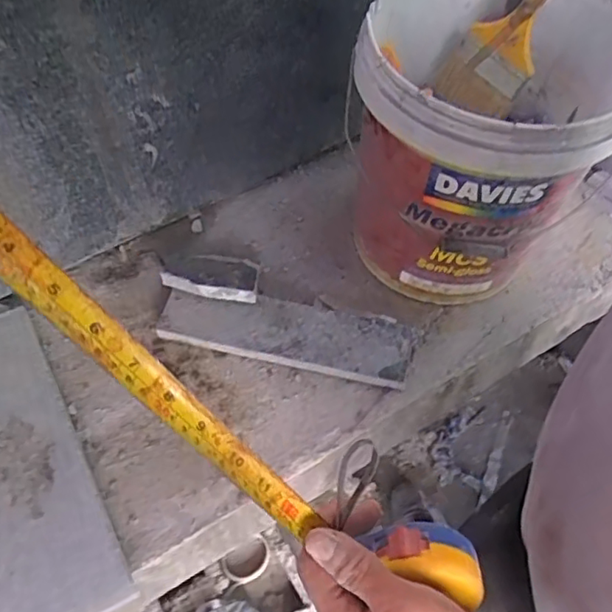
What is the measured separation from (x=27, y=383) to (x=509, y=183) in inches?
23.75

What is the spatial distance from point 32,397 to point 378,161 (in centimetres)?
50.3

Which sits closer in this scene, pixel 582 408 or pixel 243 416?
pixel 582 408

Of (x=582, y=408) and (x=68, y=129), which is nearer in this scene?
(x=582, y=408)

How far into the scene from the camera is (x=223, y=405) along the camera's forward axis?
0.73 m

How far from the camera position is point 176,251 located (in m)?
0.86

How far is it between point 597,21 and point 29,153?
0.68m

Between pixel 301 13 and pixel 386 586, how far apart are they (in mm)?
660

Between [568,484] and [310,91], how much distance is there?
0.67 metres

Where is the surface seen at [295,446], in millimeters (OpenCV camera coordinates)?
(-13, 171, 710)

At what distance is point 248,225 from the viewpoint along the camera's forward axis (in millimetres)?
907

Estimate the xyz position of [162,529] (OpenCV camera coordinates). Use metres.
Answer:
(-0.163, 0.253, 0.653)

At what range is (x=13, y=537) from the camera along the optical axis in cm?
61.6

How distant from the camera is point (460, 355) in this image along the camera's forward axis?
787 millimetres

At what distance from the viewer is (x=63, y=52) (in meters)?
0.62

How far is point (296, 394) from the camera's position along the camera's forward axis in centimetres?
74.8

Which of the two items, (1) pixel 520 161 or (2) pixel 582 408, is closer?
(2) pixel 582 408

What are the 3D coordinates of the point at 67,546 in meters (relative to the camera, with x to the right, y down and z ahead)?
(-0.255, 0.257, 0.612)

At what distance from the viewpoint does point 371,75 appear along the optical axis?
1.999ft

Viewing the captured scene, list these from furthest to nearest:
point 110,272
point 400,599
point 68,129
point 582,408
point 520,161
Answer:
point 110,272, point 68,129, point 520,161, point 582,408, point 400,599

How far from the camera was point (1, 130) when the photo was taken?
642 millimetres

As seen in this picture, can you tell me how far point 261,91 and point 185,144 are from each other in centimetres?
12.3

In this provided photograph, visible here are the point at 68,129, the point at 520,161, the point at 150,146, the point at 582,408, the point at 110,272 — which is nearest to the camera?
the point at 582,408
